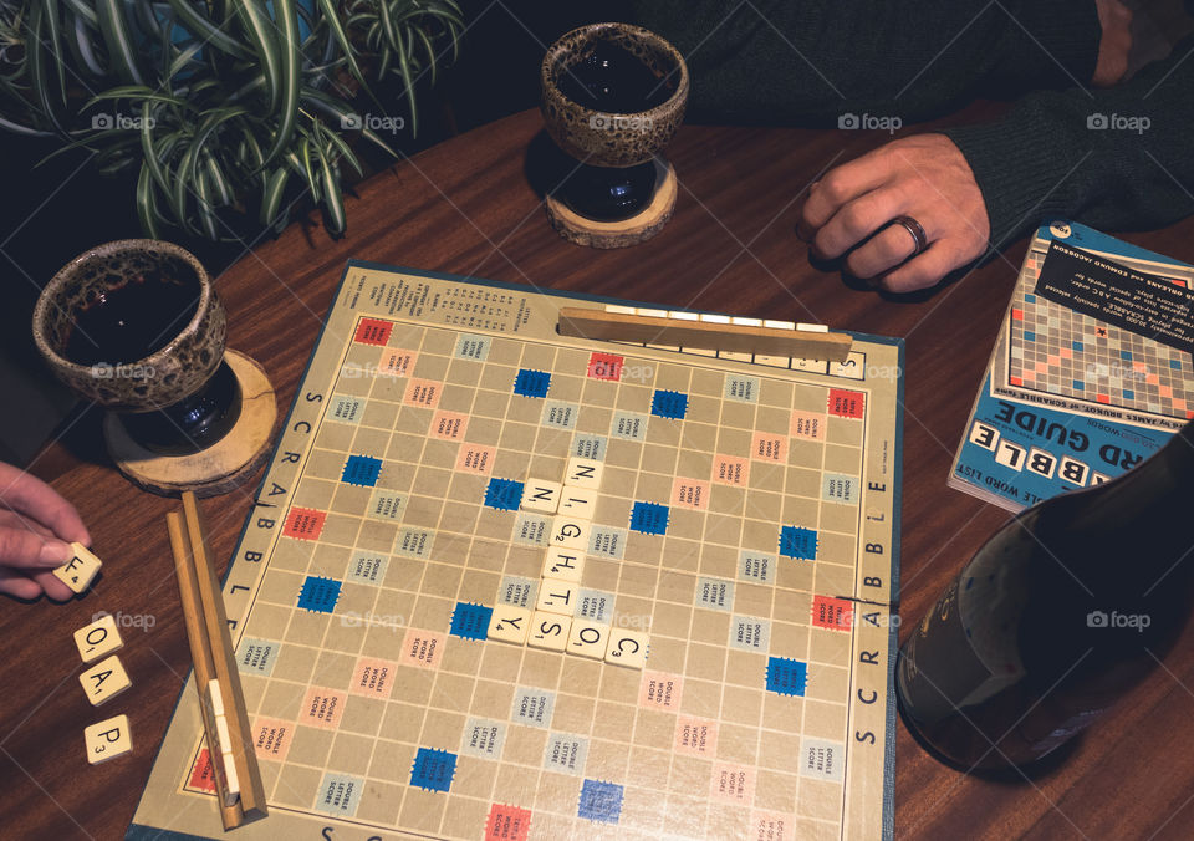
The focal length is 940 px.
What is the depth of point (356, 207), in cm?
62.6
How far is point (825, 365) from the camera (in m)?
0.56
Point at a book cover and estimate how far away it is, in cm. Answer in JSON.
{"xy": [1080, 368], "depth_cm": 55.2}
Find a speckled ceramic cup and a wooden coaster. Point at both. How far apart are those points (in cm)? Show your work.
Speckled ceramic cup: at (166, 336), depth ≈ 49.2 cm
Wooden coaster: at (213, 458), depth ≈ 52.5 cm
Gap across the image ≈ 6.6 cm
Depth gap = 52.5 - 49.2 = 3.3 cm
Total distance = √(gap across the image² + depth gap²) = √(6.6² + 3.3²) = 7.4 cm
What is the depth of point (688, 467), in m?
0.53
